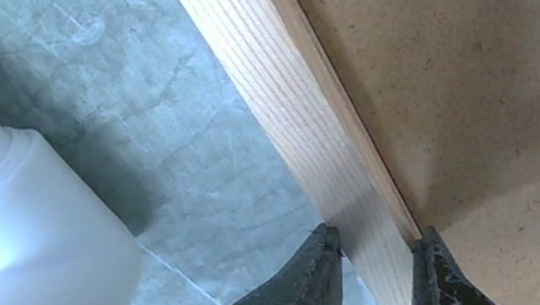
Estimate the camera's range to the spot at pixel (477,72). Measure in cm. The spot at pixel (477,72) sits about 12.0 cm away.
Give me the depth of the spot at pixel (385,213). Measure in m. The camera is 0.143 m from the spot at pixel (385,213).
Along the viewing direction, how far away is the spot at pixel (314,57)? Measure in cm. About 12.4 cm.
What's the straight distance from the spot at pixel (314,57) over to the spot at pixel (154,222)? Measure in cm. It comes to 7.7 cm.
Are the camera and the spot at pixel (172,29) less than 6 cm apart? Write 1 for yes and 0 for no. 0
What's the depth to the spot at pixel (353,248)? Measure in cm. Looks like 15.5 cm.
